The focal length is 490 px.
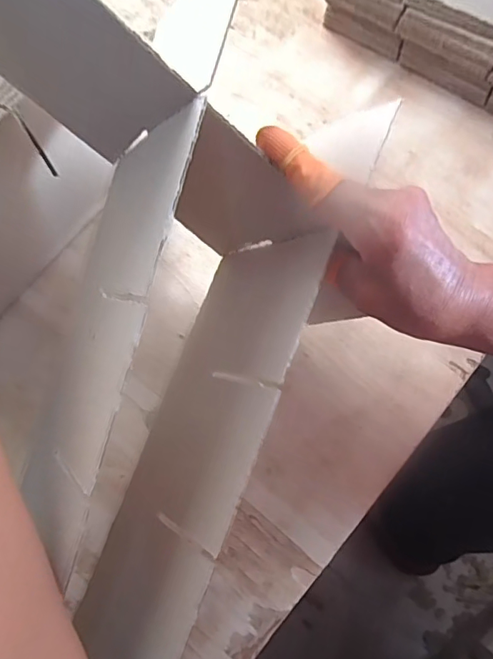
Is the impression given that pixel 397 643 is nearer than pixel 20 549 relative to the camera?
No

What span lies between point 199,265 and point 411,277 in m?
0.244

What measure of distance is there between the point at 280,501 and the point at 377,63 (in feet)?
1.459

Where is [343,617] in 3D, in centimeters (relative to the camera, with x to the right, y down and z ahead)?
(13.8, 41.4, 63.2)

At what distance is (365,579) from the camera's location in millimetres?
650

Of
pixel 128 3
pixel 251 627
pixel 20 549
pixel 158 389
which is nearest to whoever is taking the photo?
pixel 20 549

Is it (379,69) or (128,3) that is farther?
(128,3)

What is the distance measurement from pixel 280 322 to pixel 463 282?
10.3cm

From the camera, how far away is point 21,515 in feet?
0.680

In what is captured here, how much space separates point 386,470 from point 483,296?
0.574 ft

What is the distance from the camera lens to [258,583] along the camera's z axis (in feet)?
1.165

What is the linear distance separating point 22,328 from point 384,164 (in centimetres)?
37.3

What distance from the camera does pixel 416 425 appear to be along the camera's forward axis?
0.394m

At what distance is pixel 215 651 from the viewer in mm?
338

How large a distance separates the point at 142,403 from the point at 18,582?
0.234 metres

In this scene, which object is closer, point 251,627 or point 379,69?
point 251,627

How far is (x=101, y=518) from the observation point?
382 mm

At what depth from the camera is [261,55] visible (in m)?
0.548

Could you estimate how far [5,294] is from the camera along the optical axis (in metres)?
0.456

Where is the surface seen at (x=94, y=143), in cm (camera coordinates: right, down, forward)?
(-10.1, -11.7, 34.8)

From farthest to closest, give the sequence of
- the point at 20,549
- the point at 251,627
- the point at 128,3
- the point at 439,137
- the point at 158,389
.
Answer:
1. the point at 128,3
2. the point at 439,137
3. the point at 158,389
4. the point at 251,627
5. the point at 20,549

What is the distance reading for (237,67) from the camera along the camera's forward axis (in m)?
0.543

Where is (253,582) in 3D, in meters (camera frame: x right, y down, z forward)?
(0.005, 0.202, 0.355)
